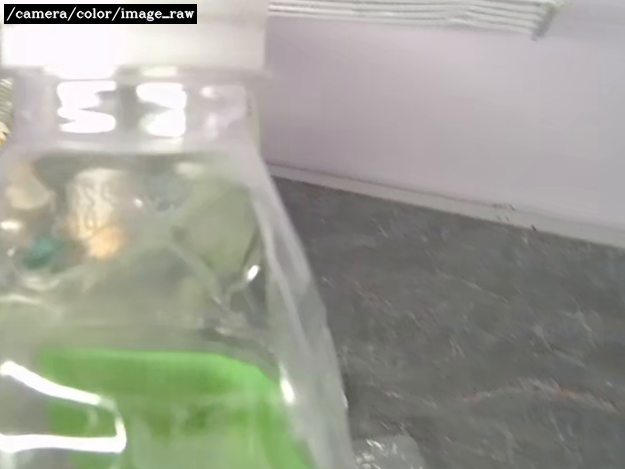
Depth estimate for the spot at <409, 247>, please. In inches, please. ~27.1 inches
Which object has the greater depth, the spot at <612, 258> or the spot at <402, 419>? The spot at <612, 258>
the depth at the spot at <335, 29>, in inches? ~25.1 inches
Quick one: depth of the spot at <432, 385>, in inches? ~23.5 inches
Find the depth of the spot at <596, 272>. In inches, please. ~26.5 inches
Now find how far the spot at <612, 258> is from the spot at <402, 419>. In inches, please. ~9.7 inches
